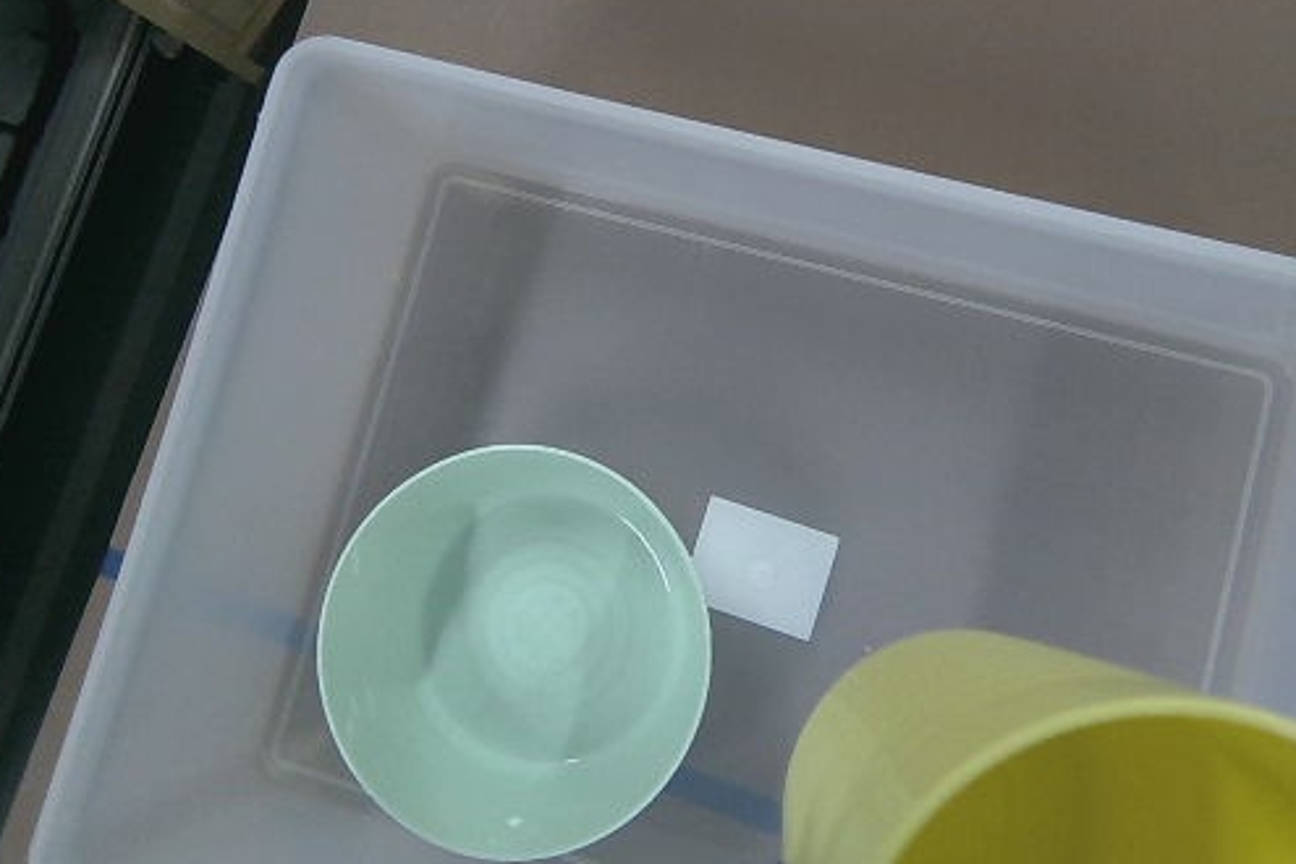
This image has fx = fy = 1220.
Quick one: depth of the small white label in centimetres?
40.2 cm
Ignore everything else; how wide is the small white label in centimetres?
4.6 cm
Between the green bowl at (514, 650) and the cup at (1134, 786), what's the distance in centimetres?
24.8 cm
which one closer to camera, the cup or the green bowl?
The cup
